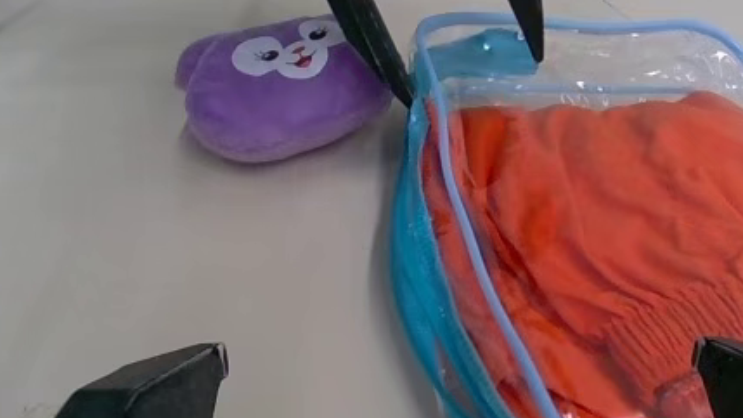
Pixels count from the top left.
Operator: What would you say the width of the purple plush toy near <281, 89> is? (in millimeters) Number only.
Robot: 76
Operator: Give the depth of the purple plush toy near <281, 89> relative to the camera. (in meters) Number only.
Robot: 0.278
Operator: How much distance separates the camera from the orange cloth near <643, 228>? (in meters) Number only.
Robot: 0.244
